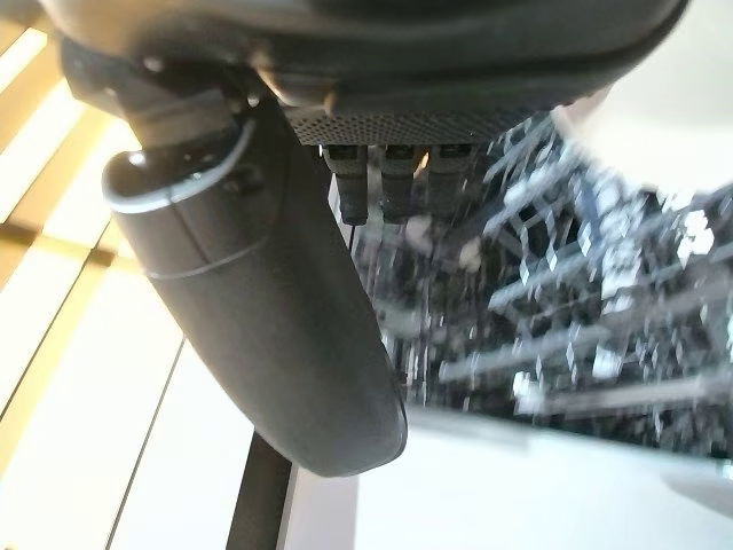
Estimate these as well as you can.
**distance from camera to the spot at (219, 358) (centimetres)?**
approx. 6.4 centimeters

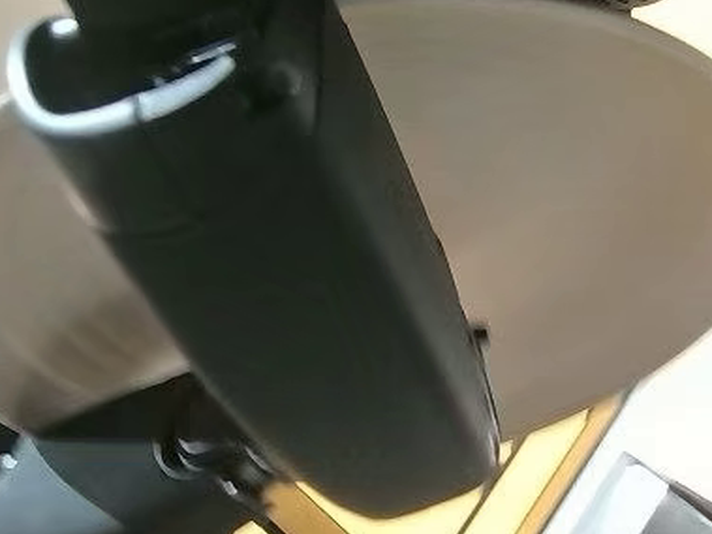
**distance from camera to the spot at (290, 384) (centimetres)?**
approx. 7.2 centimeters

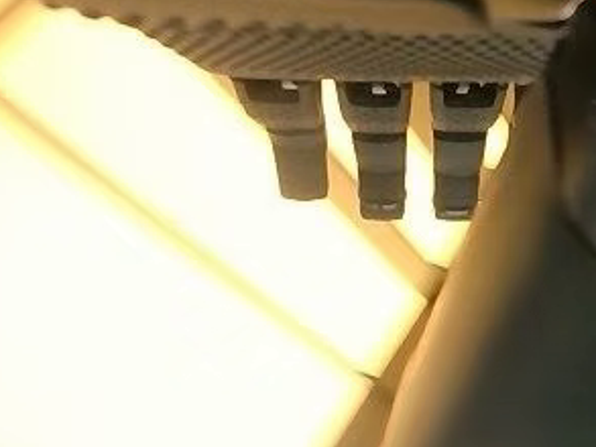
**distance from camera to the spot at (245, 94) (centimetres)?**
approx. 12.2 centimeters

